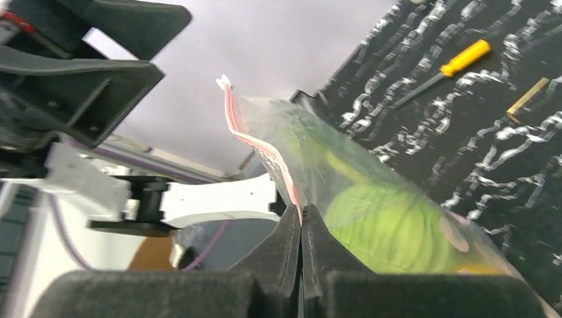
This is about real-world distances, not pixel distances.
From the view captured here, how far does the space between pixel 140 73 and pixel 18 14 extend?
111 mm

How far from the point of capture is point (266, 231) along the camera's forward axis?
0.733 meters

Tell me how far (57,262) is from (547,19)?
255.6 cm

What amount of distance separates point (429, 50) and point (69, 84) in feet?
1.684

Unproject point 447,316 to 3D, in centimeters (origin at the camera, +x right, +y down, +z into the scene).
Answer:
(1.5, 1.4, 3.0)

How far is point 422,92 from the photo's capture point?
54.8cm

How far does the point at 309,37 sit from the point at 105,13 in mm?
473

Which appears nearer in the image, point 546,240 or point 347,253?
point 347,253

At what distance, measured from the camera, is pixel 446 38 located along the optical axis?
544 millimetres

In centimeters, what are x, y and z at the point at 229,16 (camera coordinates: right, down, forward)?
(-9.2, -25.5, 64.4)

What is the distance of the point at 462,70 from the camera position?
506 mm

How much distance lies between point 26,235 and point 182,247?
5.851 ft

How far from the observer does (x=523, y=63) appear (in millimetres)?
439

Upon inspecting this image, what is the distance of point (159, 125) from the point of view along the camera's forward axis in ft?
2.498

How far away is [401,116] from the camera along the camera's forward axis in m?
0.565

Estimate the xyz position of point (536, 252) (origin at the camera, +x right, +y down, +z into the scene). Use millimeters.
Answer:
(280, 102, 363)

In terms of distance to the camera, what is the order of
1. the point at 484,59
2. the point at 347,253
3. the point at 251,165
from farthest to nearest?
1. the point at 251,165
2. the point at 484,59
3. the point at 347,253

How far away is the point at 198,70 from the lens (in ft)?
2.298

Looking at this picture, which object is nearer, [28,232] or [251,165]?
[251,165]

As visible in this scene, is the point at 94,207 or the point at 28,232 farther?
the point at 28,232

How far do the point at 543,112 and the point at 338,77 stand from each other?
394mm

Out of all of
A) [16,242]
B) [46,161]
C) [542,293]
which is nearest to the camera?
[542,293]

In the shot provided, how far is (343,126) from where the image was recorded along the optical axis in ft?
2.174
